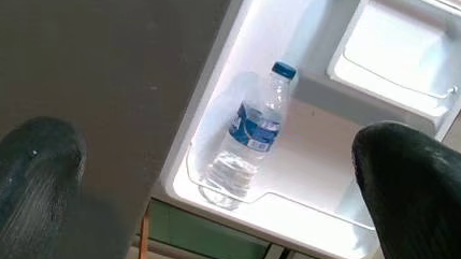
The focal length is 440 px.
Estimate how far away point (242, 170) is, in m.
0.602
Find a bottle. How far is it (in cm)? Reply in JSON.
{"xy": [256, 126], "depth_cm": 57.2}
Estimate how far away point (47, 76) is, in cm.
23.0
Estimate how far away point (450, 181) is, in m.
0.071
